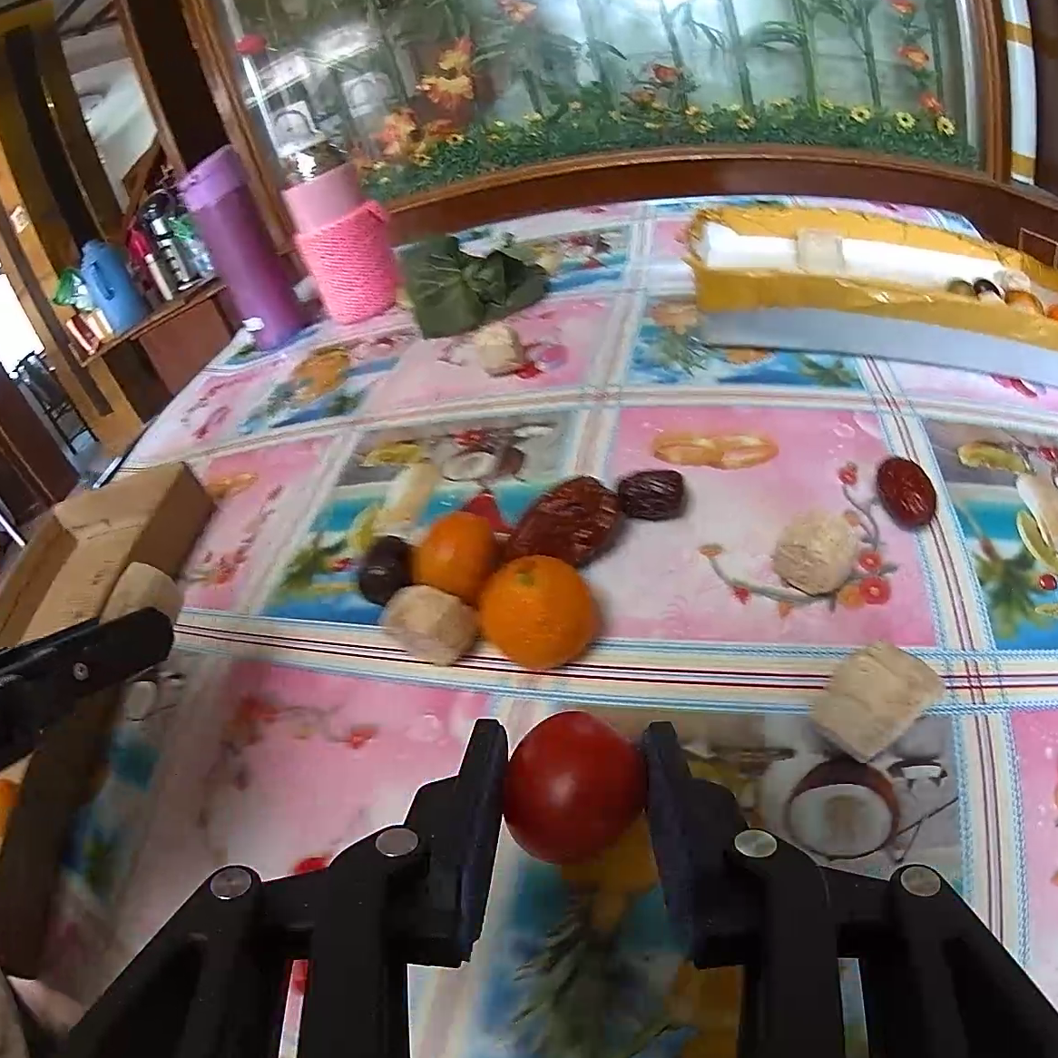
farther target (the purple flask @ x=215, y=188, the red tomato @ x=573, y=778): the purple flask
the orange fruit @ x=538, y=609 grasp width: 35 mm
the orange fruit @ x=538, y=609 camera range: 162 mm
the pale beige chunk @ x=876, y=695 depth: 122 mm
